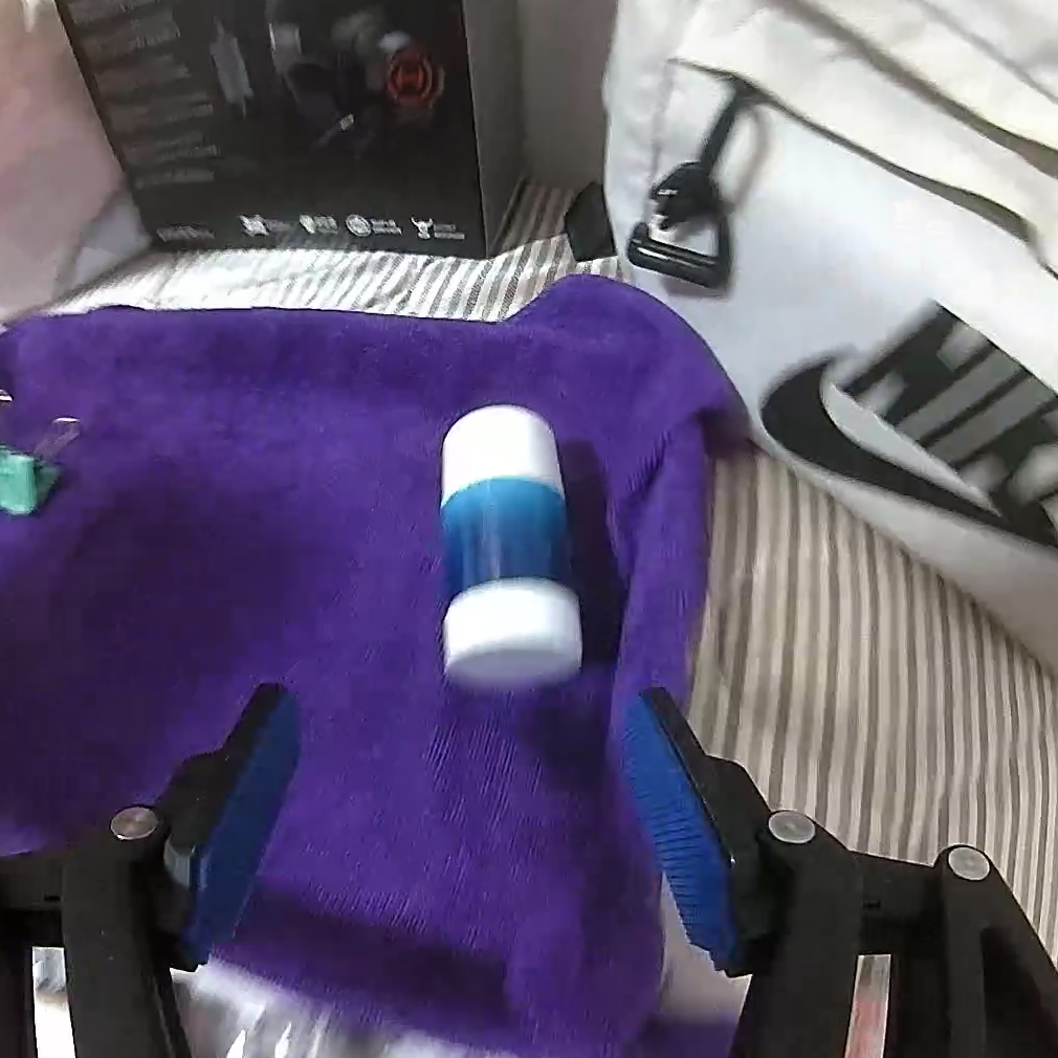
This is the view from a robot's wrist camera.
(1) Would taping a card over the left half of the image leave the towel at (263, 575) mostly uncovered?
Solution: No
(2) Should a centred tool travel towards or away from the left side of the frame to grab the clip?
Solution: Towards
(3) Would a gripper nudging the towel at (263, 575) straight to the image's vertical midline push it left or right?
Solution: Right
